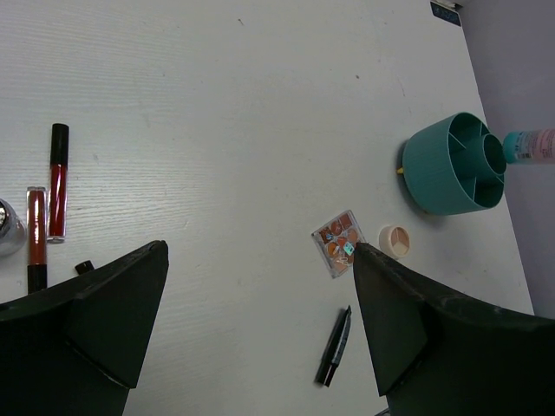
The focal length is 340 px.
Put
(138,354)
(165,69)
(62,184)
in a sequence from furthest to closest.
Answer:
1. (165,69)
2. (62,184)
3. (138,354)

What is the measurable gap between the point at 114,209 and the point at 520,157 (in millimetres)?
491

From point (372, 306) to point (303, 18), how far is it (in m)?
0.497

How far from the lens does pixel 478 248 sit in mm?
629

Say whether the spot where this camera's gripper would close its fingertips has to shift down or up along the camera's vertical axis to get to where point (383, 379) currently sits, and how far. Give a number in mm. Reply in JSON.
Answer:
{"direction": "down", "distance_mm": 37}

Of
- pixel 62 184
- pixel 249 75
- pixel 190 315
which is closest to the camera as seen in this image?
pixel 62 184

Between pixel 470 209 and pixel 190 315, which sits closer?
pixel 190 315

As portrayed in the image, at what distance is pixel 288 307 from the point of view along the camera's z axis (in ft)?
1.304

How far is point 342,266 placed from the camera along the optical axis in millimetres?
449

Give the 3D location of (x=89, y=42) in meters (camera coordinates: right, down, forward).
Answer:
(-0.181, -0.169, 0.336)

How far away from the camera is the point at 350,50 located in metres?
0.542

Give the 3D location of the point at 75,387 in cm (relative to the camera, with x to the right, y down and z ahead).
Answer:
(-4.7, 4.3, 8.1)

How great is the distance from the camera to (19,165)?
28.8cm

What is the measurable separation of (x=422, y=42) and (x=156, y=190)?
60.7cm

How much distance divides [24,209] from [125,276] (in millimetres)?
240

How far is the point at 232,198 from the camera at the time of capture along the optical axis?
387 millimetres

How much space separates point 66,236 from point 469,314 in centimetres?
31.6

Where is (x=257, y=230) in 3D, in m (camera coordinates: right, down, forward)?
(-0.015, 0.023, 0.396)

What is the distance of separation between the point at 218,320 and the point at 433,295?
0.298 m

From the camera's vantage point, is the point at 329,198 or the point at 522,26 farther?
the point at 522,26

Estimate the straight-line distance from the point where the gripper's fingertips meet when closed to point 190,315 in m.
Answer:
0.222

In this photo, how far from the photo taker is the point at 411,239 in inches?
21.01

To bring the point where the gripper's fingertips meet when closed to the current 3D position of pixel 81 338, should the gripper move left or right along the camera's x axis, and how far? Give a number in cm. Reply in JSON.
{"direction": "left", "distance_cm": 4.2}

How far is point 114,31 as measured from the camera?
35.1 cm

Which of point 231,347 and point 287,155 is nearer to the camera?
point 231,347

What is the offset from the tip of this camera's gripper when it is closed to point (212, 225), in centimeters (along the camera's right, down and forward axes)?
(-5.8, -0.1, 21.9)

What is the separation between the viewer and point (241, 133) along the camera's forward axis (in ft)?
1.340
